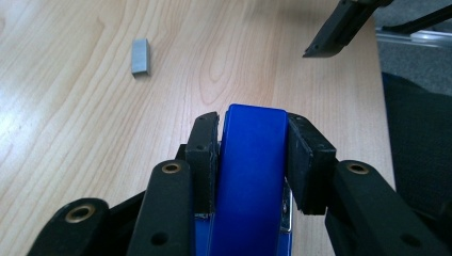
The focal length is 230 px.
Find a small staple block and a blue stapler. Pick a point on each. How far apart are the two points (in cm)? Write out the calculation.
Small staple block: at (139, 56), depth ~ 18.8 cm
Blue stapler: at (251, 176), depth ~ 8.5 cm
Difference across the image ~ 11.1 cm
Depth difference = 18.8 - 8.5 = 10.3 cm
Total distance = sqrt(difference across the image**2 + depth difference**2) = sqrt(11.1**2 + 10.3**2) = 15.1 cm
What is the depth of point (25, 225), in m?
0.139
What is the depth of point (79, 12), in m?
0.227
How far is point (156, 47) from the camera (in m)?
0.201
